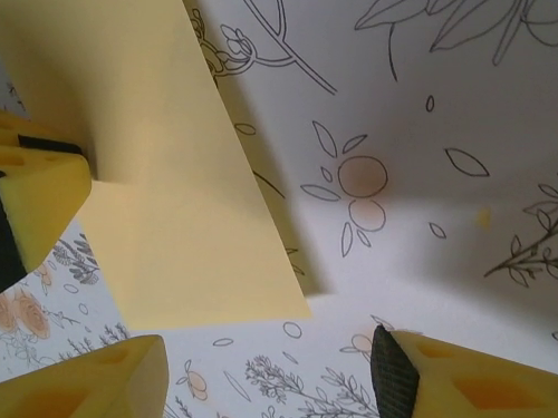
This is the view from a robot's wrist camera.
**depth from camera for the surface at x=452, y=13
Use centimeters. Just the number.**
8.5

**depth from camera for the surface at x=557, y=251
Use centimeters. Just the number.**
9.2

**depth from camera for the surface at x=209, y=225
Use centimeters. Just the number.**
14.2

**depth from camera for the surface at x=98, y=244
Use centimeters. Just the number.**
17.9

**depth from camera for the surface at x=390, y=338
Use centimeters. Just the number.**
8.6

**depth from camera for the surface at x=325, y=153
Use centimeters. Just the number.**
11.1

